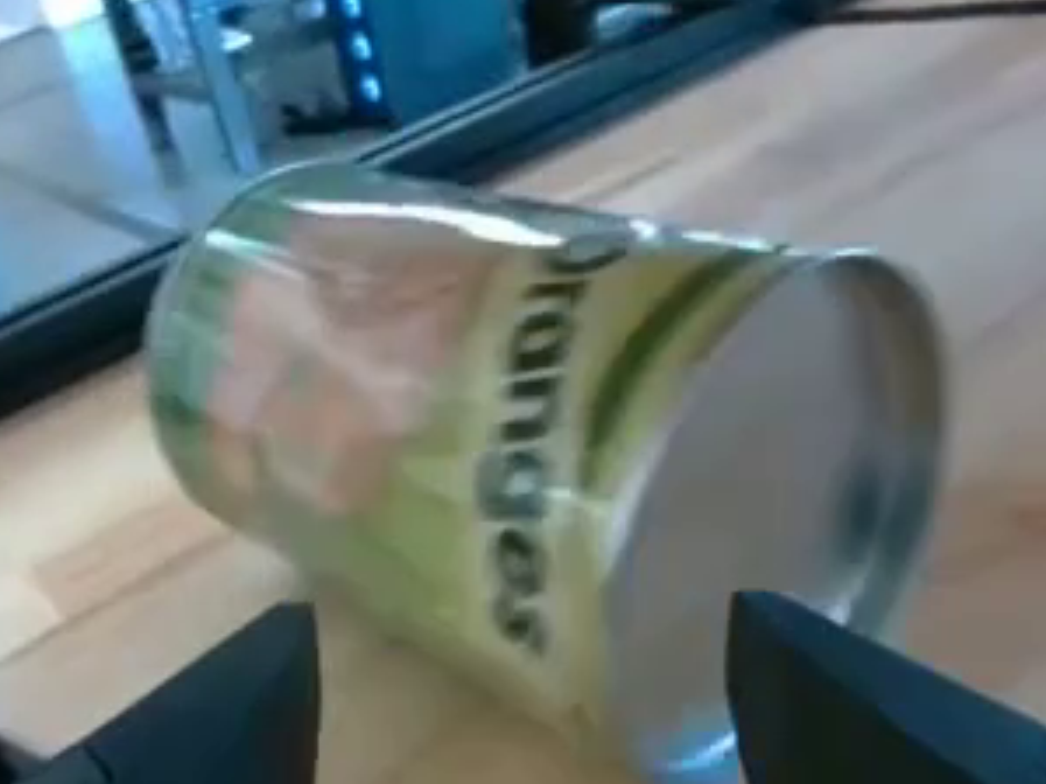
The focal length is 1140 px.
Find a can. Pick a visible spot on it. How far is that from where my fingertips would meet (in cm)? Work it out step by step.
Where the fingertips would meet: at (518, 648), depth ~ 11.0 cm
Can: at (568, 421), depth ~ 12.3 cm
Ahead = object depth - fingertip depth = 12.3 - 11.0 = 1.3 cm
Right of the fingertips ~ 0.7 cm
Down from the fingertips ~ -2.2 cm
Total distance = sqrt(ahead**2 + right**2 + down**2) = sqrt(1.3**2 + 0.7**2 + (-2.2)**2) = 2.6 cm
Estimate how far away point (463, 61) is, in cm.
334.6
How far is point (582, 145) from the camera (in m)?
0.366
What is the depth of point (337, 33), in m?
3.244
